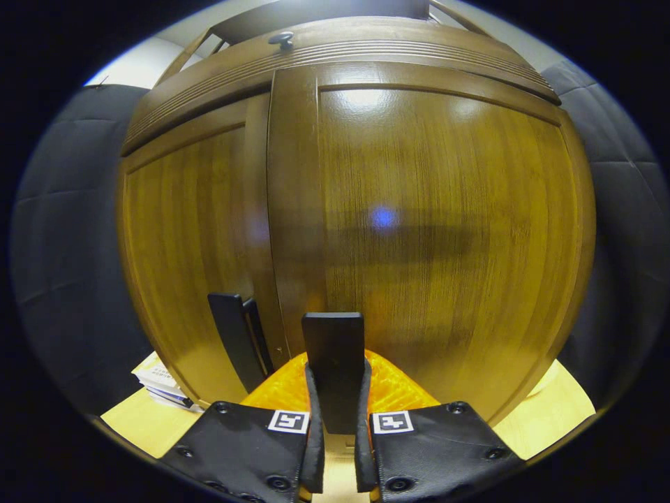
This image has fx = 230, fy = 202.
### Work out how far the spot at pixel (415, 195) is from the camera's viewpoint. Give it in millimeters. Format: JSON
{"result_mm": 117}

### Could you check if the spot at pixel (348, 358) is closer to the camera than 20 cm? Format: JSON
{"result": true}

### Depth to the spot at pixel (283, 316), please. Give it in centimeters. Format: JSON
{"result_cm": 14.0}

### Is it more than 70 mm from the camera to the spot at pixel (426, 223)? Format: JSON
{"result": true}

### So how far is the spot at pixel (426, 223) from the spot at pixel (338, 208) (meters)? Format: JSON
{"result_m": 0.051}

